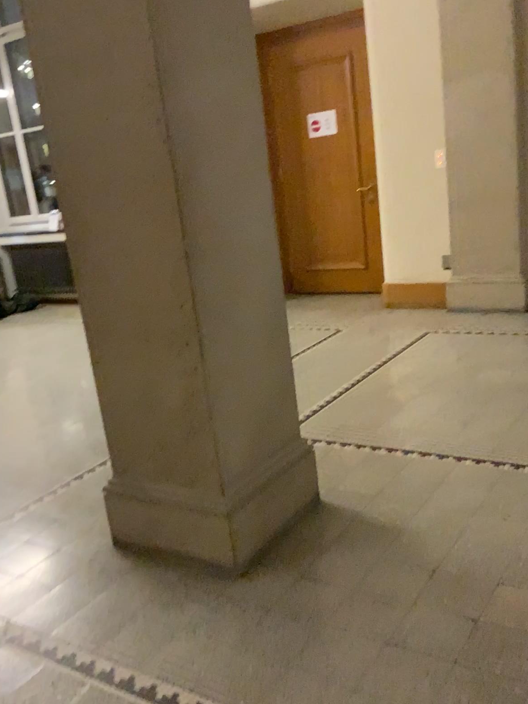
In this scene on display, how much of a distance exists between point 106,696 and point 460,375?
283cm

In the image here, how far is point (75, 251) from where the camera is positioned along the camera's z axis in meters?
2.57

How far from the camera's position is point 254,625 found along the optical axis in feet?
7.17

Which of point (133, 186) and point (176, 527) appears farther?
point (176, 527)

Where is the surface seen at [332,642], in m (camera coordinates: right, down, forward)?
(0.20, 0.84, 2.07)

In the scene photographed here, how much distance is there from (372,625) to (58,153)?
6.01 feet

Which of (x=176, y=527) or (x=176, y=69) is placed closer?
(x=176, y=69)

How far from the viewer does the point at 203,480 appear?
8.12 ft

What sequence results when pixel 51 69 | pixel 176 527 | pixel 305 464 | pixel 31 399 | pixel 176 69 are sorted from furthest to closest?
pixel 31 399 → pixel 305 464 → pixel 176 527 → pixel 51 69 → pixel 176 69

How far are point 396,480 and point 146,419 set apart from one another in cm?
111

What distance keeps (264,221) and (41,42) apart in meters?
0.94

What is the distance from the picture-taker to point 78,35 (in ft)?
7.39

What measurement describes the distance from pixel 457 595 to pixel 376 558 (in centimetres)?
34

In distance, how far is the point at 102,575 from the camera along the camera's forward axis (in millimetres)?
2578

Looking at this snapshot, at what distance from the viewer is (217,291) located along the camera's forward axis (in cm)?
237

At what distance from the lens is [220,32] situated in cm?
230

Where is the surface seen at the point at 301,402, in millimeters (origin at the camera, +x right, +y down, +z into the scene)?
(217, 293, 4102)

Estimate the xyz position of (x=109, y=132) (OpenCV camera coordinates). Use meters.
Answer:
(-0.50, -0.70, 2.29)

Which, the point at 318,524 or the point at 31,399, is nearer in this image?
the point at 318,524

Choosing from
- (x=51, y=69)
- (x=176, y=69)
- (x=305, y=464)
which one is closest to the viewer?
(x=176, y=69)

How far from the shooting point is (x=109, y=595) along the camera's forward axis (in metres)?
2.45

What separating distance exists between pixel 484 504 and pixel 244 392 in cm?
103

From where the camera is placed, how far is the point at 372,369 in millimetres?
4496
